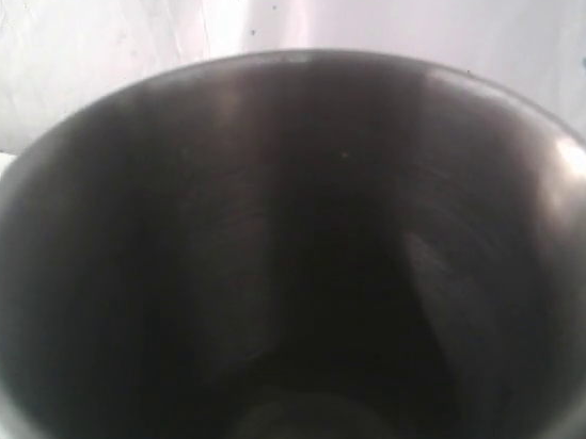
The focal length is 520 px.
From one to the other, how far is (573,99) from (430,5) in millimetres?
144

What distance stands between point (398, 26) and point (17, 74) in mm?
677

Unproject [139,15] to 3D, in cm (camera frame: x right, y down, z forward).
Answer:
(-19.6, -26.1, 66.4)

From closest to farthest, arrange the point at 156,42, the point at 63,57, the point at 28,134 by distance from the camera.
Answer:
the point at 156,42
the point at 63,57
the point at 28,134

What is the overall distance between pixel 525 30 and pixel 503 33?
0.057ft

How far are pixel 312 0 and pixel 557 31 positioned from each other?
0.747 ft

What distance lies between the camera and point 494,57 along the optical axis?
45.0 centimetres

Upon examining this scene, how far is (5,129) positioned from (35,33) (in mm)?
252

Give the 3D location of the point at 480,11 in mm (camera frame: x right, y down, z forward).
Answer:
(158, -176, 437)

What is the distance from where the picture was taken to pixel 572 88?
43.0 centimetres

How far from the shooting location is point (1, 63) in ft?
2.872

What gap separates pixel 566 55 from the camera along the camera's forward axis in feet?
1.377

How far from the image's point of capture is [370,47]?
1.663 ft

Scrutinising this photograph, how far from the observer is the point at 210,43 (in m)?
0.620

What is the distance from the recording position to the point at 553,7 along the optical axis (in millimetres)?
408

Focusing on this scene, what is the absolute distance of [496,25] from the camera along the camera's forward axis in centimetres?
43.5

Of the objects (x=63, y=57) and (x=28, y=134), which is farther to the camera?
(x=28, y=134)

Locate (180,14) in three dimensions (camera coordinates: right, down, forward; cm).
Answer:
(-13.4, -24.7, 62.3)

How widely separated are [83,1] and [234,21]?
0.262m

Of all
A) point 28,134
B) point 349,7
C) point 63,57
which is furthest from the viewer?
point 28,134

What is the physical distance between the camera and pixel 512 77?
0.450 meters

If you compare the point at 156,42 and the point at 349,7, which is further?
the point at 156,42
